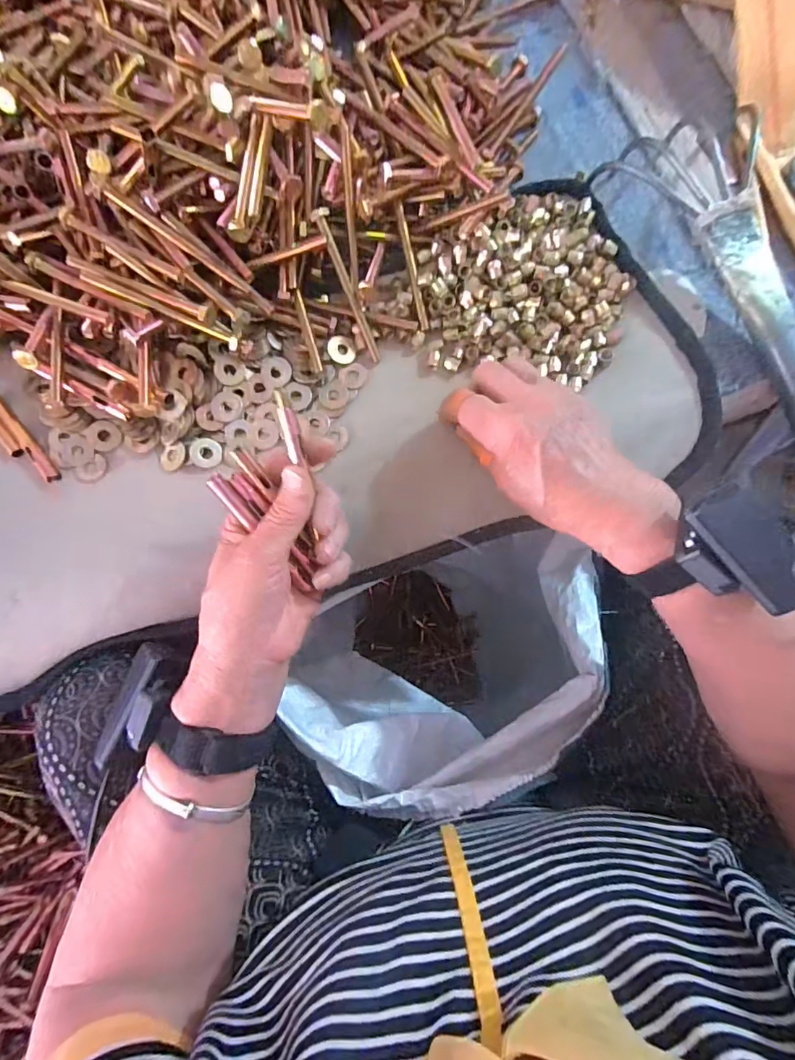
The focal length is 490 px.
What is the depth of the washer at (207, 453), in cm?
34.5
